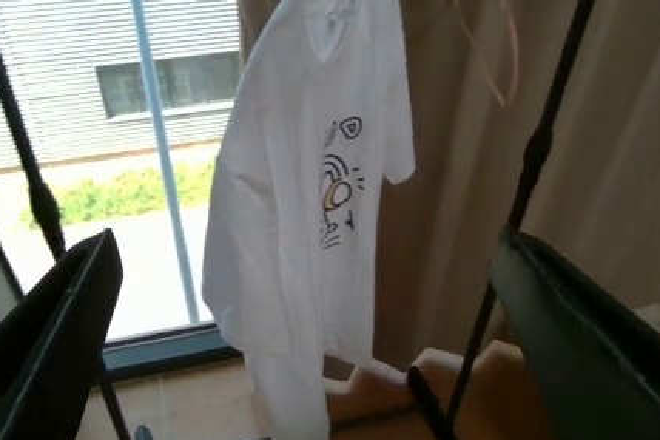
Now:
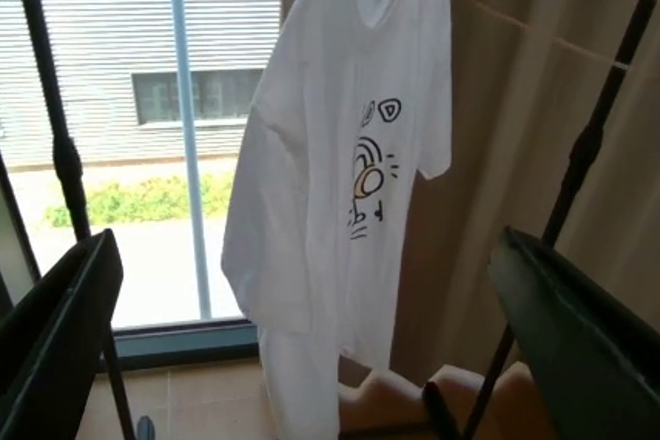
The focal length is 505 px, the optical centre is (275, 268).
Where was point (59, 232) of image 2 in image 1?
[36, 235]
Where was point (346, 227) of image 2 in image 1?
[318, 242]
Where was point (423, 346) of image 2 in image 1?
[403, 333]
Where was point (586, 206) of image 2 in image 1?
[550, 184]
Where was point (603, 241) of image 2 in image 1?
[568, 215]
